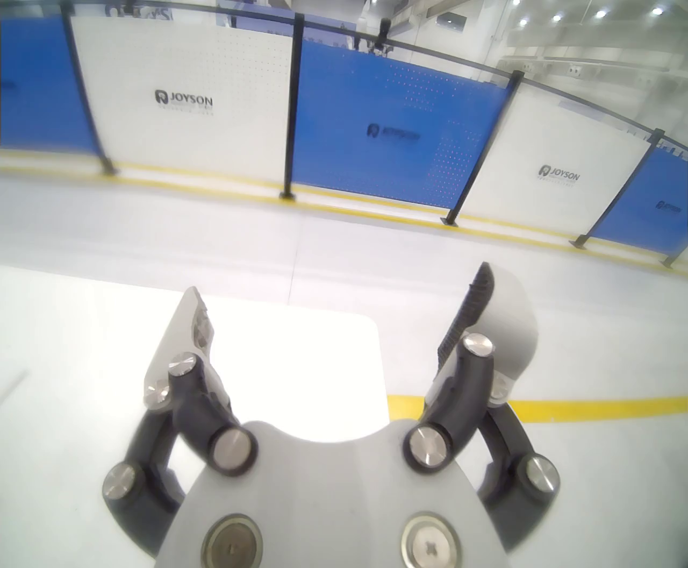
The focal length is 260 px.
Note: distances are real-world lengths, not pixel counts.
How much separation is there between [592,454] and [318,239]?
1.732 m

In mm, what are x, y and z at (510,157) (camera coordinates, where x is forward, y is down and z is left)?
(1963, -893, -1316)

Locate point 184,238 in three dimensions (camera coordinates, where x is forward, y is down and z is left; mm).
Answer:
(1523, -199, 939)

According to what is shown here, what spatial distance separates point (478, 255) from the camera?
1.923 metres

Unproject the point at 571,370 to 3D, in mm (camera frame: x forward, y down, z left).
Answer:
(1282, 518, -1199)

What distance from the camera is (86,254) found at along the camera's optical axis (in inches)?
51.60

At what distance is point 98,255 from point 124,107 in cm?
112.7

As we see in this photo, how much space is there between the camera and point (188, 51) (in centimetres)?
149.3

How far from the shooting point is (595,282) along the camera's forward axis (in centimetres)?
193.2

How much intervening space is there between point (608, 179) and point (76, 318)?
10.761 feet

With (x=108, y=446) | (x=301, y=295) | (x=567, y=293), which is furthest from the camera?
(x=567, y=293)

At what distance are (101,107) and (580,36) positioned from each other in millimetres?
3526

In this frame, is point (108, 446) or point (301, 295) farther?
point (301, 295)

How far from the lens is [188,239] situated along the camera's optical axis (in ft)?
4.994

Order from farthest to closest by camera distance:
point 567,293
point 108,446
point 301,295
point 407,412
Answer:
point 567,293, point 301,295, point 407,412, point 108,446

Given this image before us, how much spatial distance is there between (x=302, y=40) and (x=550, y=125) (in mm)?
1825

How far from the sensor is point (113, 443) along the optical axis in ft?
0.944

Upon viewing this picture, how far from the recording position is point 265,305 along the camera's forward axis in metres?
0.475

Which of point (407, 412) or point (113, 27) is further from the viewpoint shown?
point (113, 27)

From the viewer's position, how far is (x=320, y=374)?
1.311ft

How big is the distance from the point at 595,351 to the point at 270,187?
2.469 metres

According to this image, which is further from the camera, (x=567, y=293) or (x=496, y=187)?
(x=496, y=187)

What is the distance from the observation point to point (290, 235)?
1718 mm
